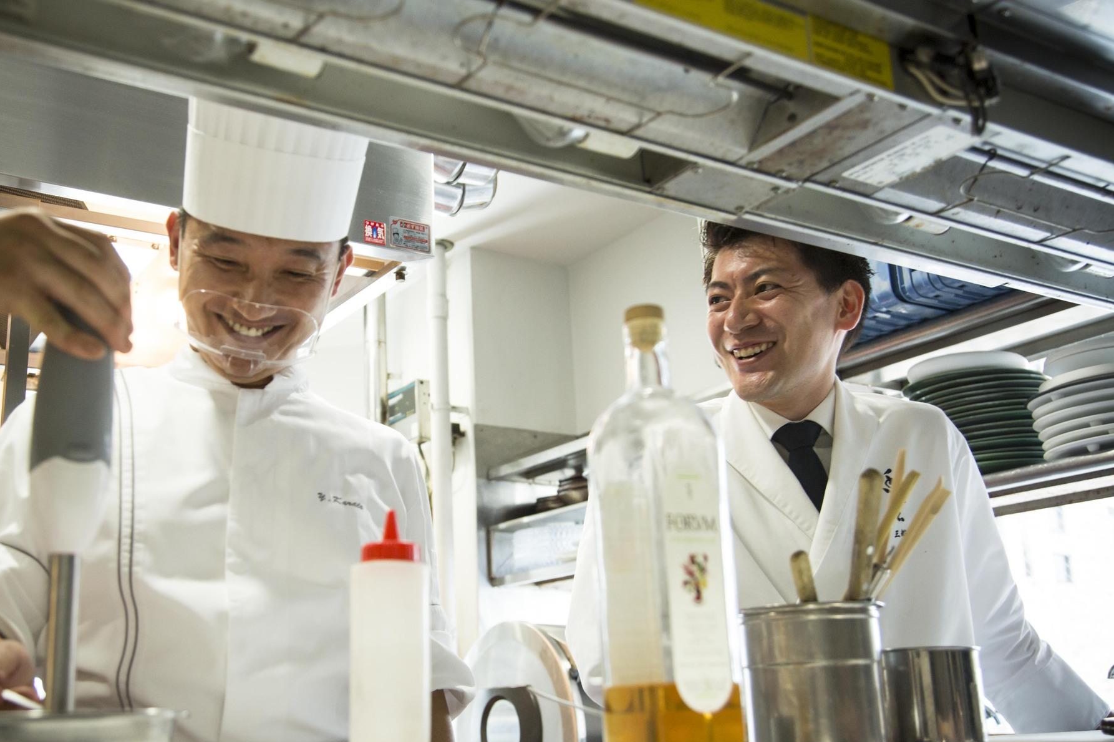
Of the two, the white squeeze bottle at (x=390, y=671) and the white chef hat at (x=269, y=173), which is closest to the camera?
The white squeeze bottle

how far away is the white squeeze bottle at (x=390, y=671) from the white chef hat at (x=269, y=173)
0.782 m

